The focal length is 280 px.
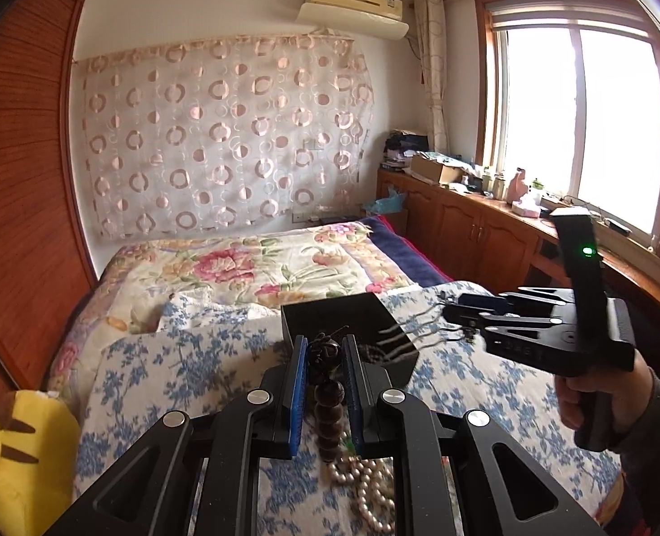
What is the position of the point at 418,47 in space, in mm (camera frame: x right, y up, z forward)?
(789, 1963, 1795)

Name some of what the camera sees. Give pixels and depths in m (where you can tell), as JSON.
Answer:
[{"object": "blue floral bedspread", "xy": [182, 373], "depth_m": 0.296}, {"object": "yellow plush toy", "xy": [15, 459]}, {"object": "brown wooden bead bracelet", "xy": [328, 400]}, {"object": "pearl necklace", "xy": [368, 485]}]

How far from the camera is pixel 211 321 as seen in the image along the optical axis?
30.05 inches

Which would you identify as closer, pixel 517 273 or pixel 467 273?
pixel 517 273

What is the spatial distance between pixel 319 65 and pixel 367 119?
23.67 inches

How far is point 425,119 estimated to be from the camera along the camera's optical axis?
2.03 m

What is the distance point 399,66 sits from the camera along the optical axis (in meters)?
1.89

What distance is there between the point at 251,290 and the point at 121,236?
1.54m

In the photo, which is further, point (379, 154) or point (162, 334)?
point (379, 154)

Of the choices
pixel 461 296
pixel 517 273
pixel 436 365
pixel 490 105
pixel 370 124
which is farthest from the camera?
pixel 370 124

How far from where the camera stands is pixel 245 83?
1.59 metres

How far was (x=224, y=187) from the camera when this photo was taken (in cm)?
189.1

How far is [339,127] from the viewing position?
1.98 meters

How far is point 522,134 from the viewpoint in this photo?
1.45 meters

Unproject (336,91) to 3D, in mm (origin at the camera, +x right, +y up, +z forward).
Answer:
(59, 1369, 1831)

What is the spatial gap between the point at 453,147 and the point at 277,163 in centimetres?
140.0

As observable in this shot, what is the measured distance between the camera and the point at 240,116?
1.70m

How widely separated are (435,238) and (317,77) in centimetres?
148.4
